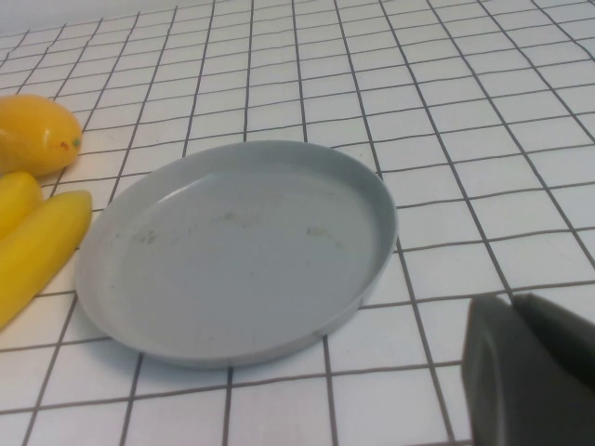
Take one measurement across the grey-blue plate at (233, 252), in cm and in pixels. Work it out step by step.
True span ≈ 18.9 cm
Opposite edges: (76, 276), (396, 232)
Apparent span = √((396 − 76)² + (276 − 232)²) = 323 px
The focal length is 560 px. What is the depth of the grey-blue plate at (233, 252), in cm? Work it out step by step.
Distance from the camera = focal length × true span / apparent span = 560 × 18.9 / 323 = 32.8 cm
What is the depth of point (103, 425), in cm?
27.3
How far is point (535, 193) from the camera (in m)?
0.364
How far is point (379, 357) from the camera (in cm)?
28.2
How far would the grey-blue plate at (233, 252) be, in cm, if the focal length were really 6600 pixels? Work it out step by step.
Distance from the camera = focal length × true span / apparent span = 6600 × 18.9 / 323 = 386.2 cm
